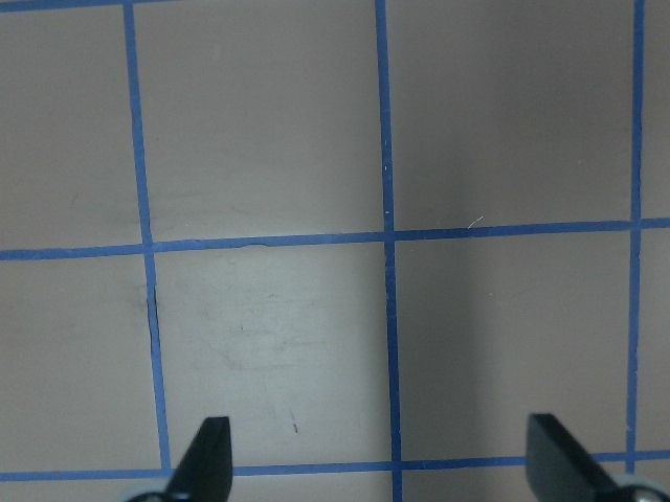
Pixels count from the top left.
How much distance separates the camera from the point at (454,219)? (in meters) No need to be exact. Looks like 0.48 m.
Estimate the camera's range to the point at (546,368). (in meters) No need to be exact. Maybe 0.49 m.
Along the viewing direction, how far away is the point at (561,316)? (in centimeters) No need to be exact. The point at (561,316) sits about 48 cm away.
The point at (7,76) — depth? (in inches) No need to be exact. Roughly 18 in from the viewpoint.
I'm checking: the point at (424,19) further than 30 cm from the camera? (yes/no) Yes.
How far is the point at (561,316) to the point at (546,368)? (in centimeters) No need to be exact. Straight line: 6 cm.
